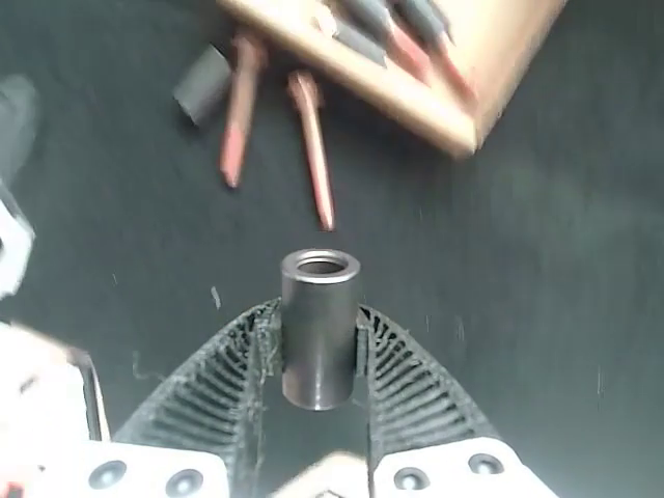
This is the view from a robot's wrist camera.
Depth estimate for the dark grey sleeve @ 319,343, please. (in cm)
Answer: 11.7 centimeters
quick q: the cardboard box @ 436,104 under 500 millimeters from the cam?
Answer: yes
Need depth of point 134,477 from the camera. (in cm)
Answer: 7.1 centimeters
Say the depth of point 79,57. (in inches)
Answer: 11.0 inches
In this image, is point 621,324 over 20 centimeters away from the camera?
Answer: yes
